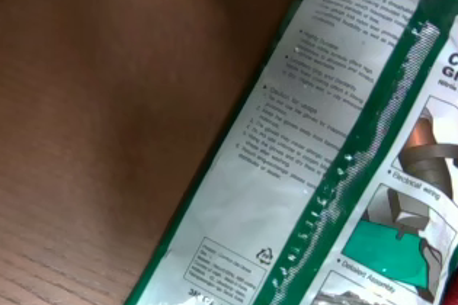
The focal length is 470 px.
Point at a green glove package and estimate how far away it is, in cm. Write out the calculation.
Position in the image: (349, 190)
Opposite edges: (216, 145), (453, 270)
Size in the image = sqrt((453 - 216)^2 + (270 - 145)^2) = 268 px
Real size: about 13.0 cm
Depth = focal length * real size / size in the image = 470 * 13.0 / 268 = 22.8 cm
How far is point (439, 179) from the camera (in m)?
0.22
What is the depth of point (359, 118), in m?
0.23
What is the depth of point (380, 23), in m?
0.23
